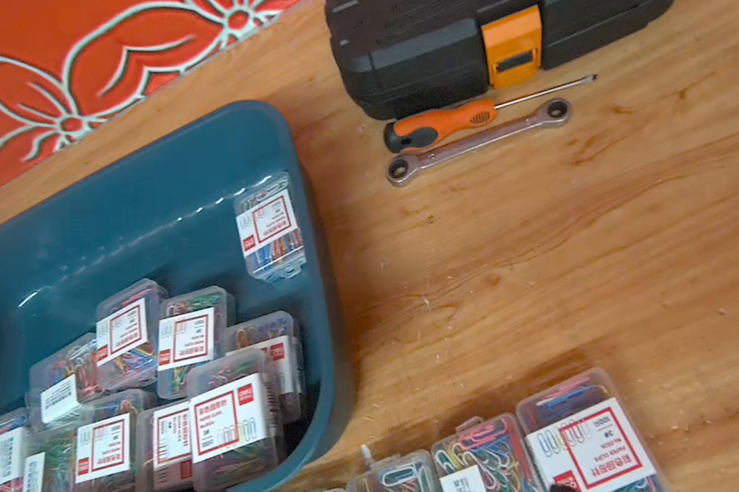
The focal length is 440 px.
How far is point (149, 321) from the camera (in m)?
0.34
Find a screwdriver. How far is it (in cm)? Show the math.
Position in the image: (425, 128)
Endpoints: (385, 142), (595, 74)
Size in the image = √((595 - 385)² + (142 - 74)²) = 221 px
True size ≈ 15.8 cm
Depth = focal length · true size / size in the image = 440 · 15.8 / 221 = 31.5 cm
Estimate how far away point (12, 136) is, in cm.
50.2
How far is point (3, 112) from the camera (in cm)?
47.9
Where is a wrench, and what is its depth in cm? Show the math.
Position in the image: (551, 114)
Endpoints: (386, 175), (571, 105)
Size in the image = √((571 - 386)² + (175 - 105)²) = 198 px
True size ≈ 14.1 cm
Depth = focal length · true size / size in the image = 440 · 14.1 / 198 = 31.3 cm
